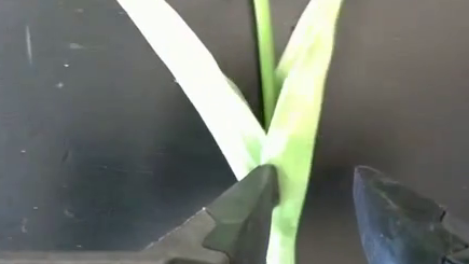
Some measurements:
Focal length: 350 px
**Question:** Estimate the left/right move needed to align the gripper with the dark-bud flower at pixel x=263, y=41. In mm, please.
**Answer:** left: 16 millimetres

**Question:** Give me the range from the camera to the dark-bud flower at pixel x=263, y=41. In mm, please.
**Answer:** about 101 millimetres

